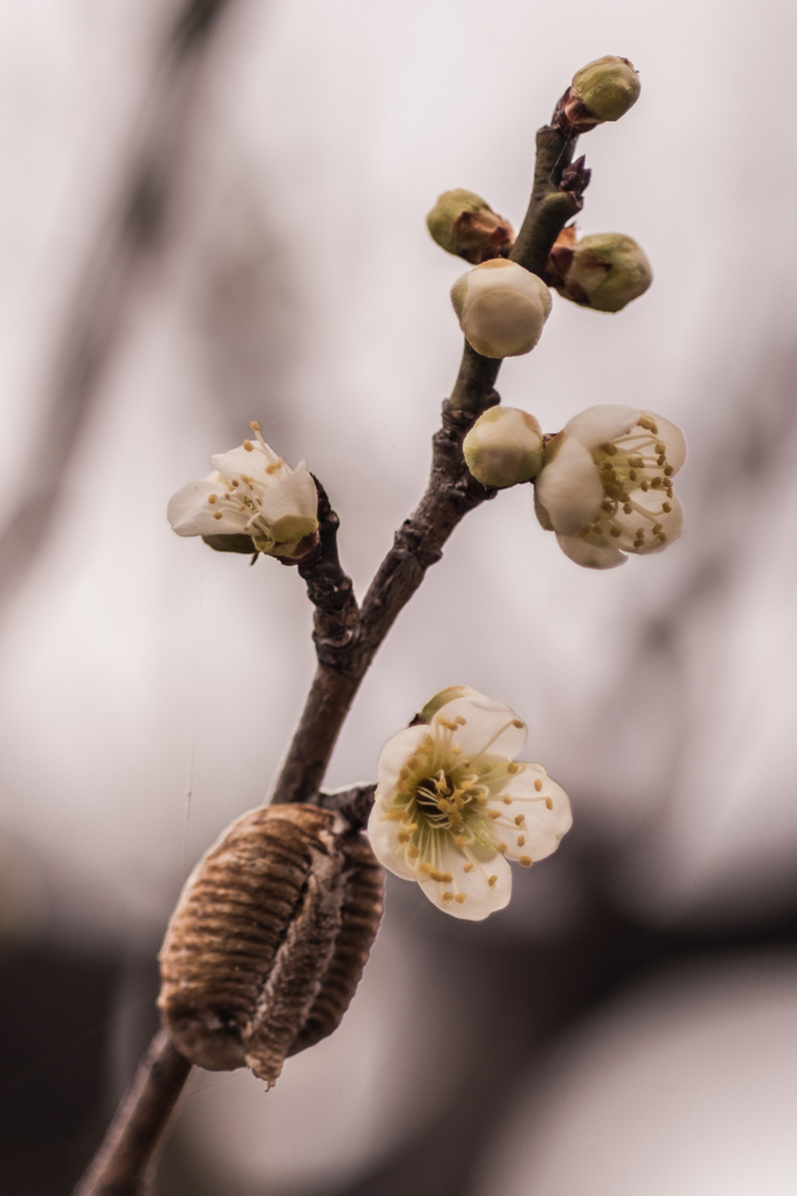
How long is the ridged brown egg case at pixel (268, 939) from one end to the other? 25 mm.
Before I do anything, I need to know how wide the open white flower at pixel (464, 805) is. 23 mm.
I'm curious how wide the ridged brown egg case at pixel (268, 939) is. 17 mm.
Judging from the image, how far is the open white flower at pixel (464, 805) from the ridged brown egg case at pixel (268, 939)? 23 mm.
